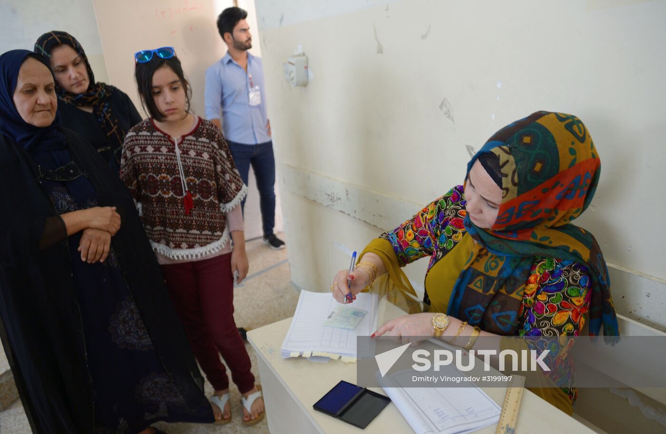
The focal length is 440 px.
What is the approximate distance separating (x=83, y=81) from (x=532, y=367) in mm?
1993

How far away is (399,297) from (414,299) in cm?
5

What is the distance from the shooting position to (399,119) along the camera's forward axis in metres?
1.74

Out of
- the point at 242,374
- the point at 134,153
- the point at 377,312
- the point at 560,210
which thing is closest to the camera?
the point at 560,210

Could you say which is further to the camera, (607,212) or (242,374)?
(242,374)

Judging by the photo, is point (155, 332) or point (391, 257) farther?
point (155, 332)

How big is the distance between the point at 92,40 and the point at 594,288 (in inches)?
135

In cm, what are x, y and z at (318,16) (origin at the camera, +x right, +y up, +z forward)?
(-7, 90, 200)

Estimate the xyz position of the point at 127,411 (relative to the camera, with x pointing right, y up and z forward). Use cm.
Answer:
(-80, -76, 172)

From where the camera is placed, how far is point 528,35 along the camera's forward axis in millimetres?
1207

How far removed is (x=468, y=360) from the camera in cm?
104

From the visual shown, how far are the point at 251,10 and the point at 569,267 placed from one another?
3343mm

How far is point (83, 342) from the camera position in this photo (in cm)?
153

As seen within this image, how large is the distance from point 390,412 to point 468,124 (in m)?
0.94

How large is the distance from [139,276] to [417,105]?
3.91 ft

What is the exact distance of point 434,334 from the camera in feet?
3.55

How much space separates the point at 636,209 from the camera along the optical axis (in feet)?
3.58

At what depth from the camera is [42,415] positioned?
1.48 metres

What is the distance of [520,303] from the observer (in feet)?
3.52

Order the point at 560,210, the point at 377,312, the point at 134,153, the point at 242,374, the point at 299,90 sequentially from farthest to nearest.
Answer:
the point at 299,90, the point at 242,374, the point at 134,153, the point at 377,312, the point at 560,210

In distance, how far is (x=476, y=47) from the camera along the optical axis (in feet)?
4.43

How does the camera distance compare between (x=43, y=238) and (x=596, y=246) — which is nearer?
(x=596, y=246)

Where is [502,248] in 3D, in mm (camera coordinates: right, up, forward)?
(411, -77, 1070)
